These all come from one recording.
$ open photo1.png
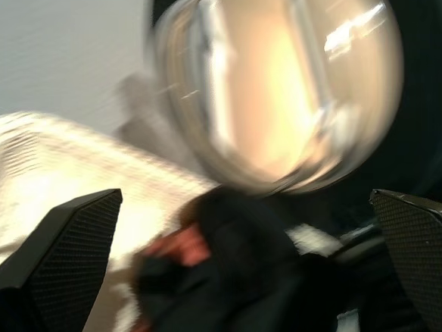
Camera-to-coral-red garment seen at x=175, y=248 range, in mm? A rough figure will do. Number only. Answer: 296
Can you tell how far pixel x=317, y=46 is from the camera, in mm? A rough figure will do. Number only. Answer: 280
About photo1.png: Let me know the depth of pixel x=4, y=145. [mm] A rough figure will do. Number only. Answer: 237
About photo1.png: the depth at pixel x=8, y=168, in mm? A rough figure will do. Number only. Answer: 241
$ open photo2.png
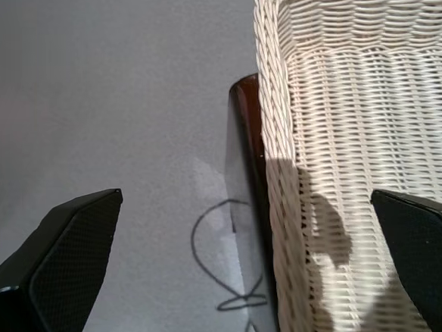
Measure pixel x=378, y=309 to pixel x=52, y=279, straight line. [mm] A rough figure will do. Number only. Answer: 226
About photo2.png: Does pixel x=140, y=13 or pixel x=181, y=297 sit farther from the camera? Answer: pixel x=140, y=13
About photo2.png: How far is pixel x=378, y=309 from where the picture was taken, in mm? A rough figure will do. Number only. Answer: 214
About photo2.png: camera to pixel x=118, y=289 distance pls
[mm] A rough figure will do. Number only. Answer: 620
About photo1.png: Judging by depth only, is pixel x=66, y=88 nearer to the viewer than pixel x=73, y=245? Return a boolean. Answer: false
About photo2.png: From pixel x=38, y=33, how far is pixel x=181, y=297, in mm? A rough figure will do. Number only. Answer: 795
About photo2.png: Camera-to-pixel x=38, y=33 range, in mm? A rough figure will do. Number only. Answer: 810
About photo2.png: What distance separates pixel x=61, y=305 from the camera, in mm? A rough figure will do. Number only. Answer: 70
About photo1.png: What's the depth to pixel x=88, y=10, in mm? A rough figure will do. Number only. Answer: 808
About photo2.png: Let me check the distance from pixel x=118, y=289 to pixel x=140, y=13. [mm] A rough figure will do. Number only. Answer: 668
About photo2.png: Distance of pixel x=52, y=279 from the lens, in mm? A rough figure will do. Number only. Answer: 67
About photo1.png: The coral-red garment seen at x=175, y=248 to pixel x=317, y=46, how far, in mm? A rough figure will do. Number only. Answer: 237
